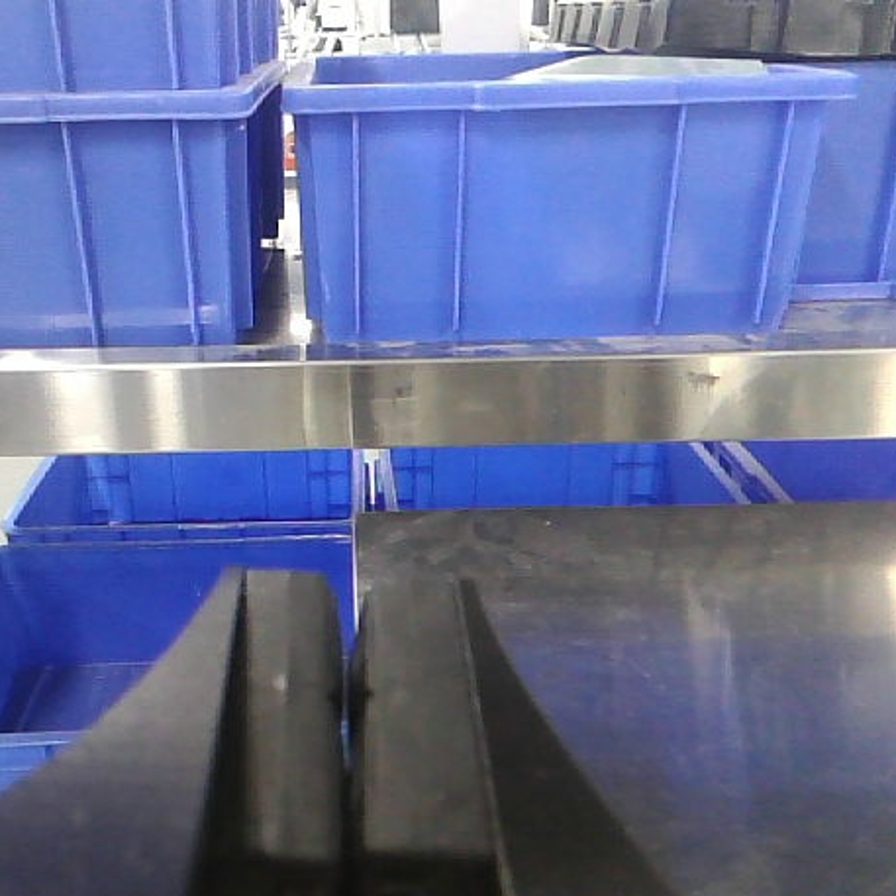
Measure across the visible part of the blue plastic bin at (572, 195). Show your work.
True size ≈ 32.0 cm
Edge pixels: (302, 201), (808, 191)
Size in the image = sqrt((808 - 302)^2 + (201 - 191)^2) = 506 px
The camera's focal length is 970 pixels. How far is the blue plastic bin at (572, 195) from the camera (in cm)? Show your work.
Depth = focal length * true size / size in the image = 970 * 32.0 / 506 = 61.3 cm
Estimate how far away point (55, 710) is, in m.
1.06
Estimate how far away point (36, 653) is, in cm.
112.6
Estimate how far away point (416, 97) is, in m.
0.59
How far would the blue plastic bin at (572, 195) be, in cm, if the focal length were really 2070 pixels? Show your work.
Depth = focal length * true size / size in the image = 2070 * 32.0 / 506 = 130.9 cm
